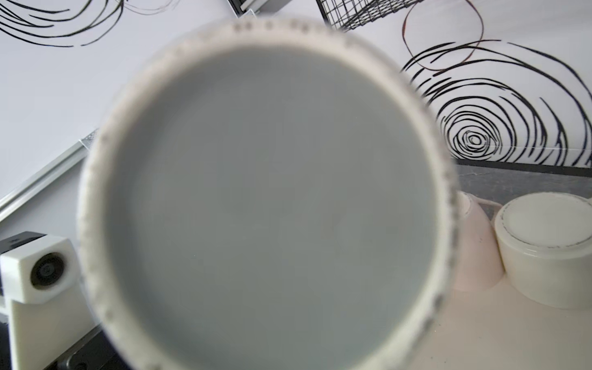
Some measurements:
Looking from the camera, how much further away is point (166, 5) than point (533, 3) in cm? Answer: 24.0
Looking from the camera, how much further away is point (415, 82) than point (546, 257) in cm? Answer: 26.7
Looking from the camera, how much further away is point (425, 33) than point (505, 228) in cm? Answer: 16.3
I want to know how far point (415, 82) is from point (505, 228). (in cm) Answer: 32.4
Where along the depth axis is point (505, 7), counting from the camera in cm? Answer: 38.2
